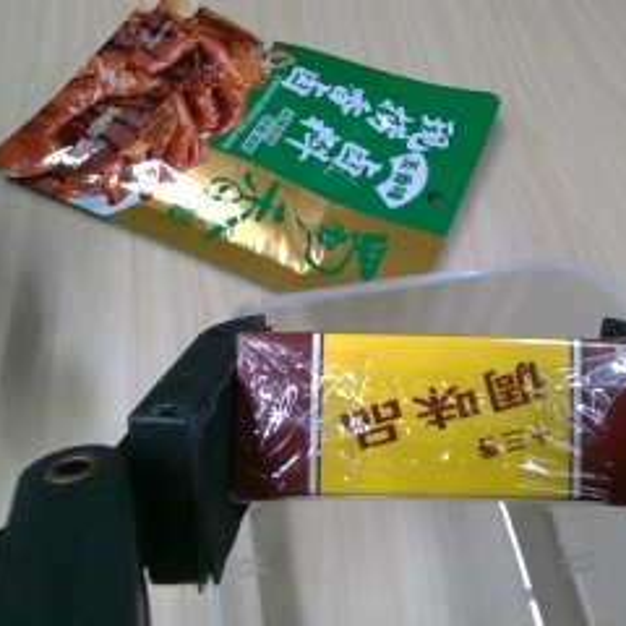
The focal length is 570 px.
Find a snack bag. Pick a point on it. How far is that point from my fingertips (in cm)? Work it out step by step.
Where the fingertips would meet: pixel (419, 346), depth ≈ 11.2 cm
Snack bag: pixel (280, 157), depth ≈ 29.7 cm
Ahead = object depth - fingertip depth = 29.7 - 11.2 = 18.5 cm
Right of the fingertips ≈ -5.8 cm
Down from the fingertips ≈ -8.8 cm
Straight-line distance = √(ahead² + right² + down²) = √(18.5² + (-5.8)² + (-8.8)²) = 21.3 cm
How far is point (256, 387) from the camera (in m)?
0.080
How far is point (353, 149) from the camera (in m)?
0.310
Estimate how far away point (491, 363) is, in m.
0.079
